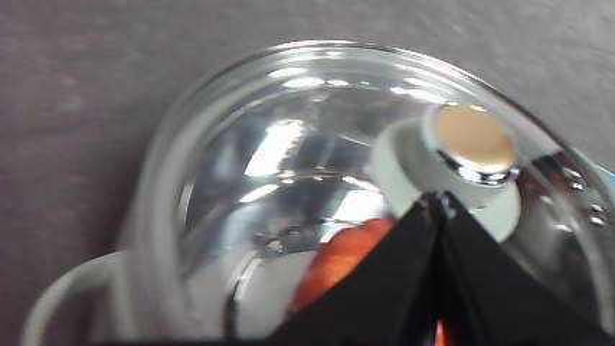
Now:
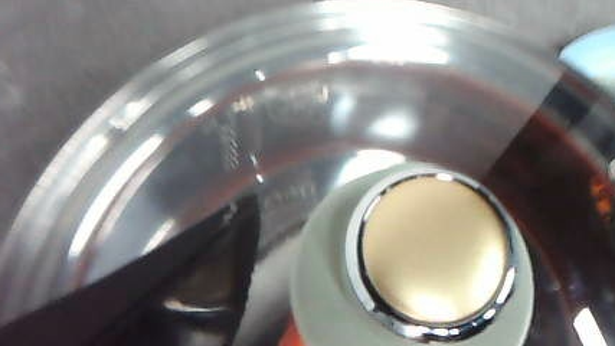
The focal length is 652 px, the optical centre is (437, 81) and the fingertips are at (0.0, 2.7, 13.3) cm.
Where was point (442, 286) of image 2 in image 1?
[478, 160]
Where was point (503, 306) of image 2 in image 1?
[511, 179]
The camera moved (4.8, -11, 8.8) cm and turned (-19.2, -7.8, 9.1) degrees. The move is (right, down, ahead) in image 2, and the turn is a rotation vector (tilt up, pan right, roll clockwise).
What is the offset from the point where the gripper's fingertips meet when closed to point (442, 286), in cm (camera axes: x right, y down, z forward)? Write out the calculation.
Match in image 1: (478, 160)
Lens distortion: small
Corrected for the turn = (478, 160) rotated by (19.2, 7.8, -9.1) degrees = (565, -76)
Shift in y = -76 − 286 = -362 px
Pixels from centre = -76 − 81 = -157 px
Depth = (focal length × move down − pixels from centre × move ahead) / shift = (652 × (-11) − (-157) × 8.8) / (-362) = (-7172 − (-1381.6)) / (-362) = -5790.4 / (-362) = 16.0 cm
Right of the camera = (x − centre x) × depth / focal length = (442 − 437) × 16.0 / 652 = 0.1 cm
Down from the camera = (y − centre y) × depth / focal length = (286 − 81) × 16.0 / 652 = 5.0 cm
Offset = (right, down, depth) − fingertips = (0.1, 5.0, 16.0) − (0.0, 2.7, 13.3) = (0.1, 2.3, 2.7) cm
Between the fingers? no
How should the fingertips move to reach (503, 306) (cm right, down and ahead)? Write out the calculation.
Match in image 1: (511, 179)
Lens distortion: small
Corrected for the turn = (511, 179) rotated by (19.2, 7.8, -9.1) degrees = (602, -62)
Shift in y = -62 − 306 = -368 px
Pixels from centre = -62 − 81 = -143 px
Depth = (focal length × move down − pixels from centre × move ahead) / shift = (652 × (-11) − (-143) × 8.8) / (-368) = (-7172 − (-1258.4)) / (-368) = -5913.6 / (-368) = 16.1 cm
Right of the camera = (x − centre x) × depth / focal length = (503 − 437) × 16.1 / 652 = 1.6 cm
Down from the camera = (y − centre y) × depth / focal length = (306 − 81) × 16.1 / 652 = 5.6 cm
Offset = (right, down, depth) − fingertips = (1.6, 5.6, 16.1) − (0.0, 2.7, 13.3) = (1.6, 2.9, 2.8) cm
Between the fingers? no
